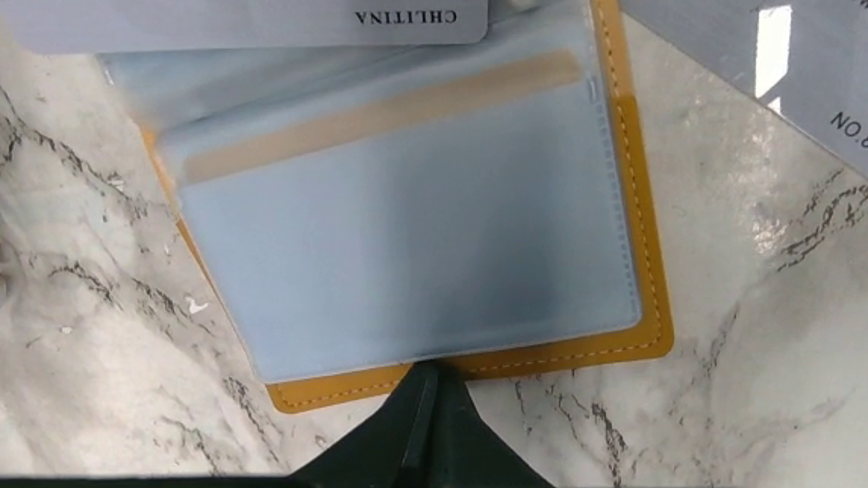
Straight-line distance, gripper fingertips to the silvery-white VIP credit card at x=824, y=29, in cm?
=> About 10.8 cm from the silvery-white VIP credit card at x=824, y=29.
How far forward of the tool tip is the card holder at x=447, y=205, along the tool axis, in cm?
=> Around 1.4 cm to go.
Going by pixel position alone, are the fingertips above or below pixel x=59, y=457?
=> In the image, the fingertips are above pixel x=59, y=457.
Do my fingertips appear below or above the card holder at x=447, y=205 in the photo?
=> In the photo, the fingertips are below the card holder at x=447, y=205.
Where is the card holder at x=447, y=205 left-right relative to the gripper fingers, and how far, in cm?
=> 0.4 cm right, roughly.
